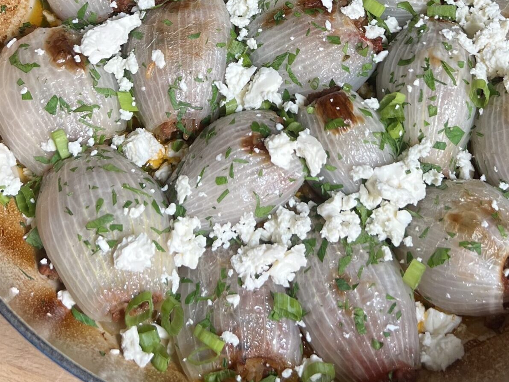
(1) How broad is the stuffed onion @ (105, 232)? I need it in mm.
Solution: About 52 millimetres
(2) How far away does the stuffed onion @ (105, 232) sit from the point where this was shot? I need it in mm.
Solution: About 424 millimetres
